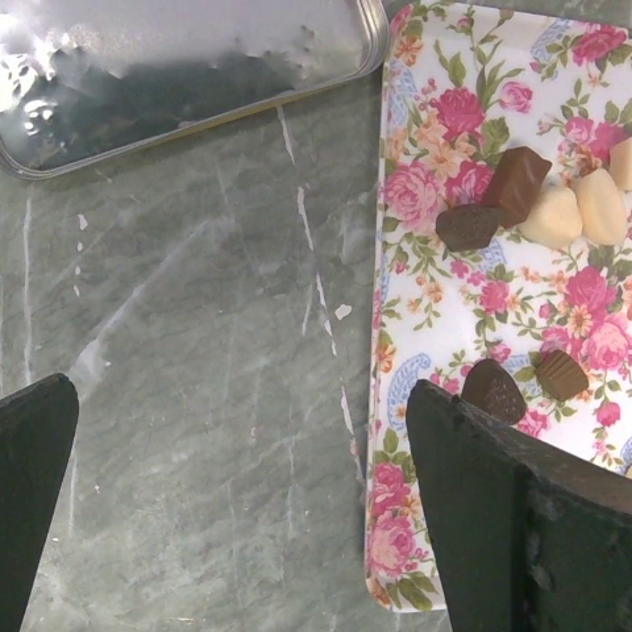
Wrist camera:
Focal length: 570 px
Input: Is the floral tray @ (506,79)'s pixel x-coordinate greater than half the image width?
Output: Yes
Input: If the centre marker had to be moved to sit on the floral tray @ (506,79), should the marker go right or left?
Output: Right
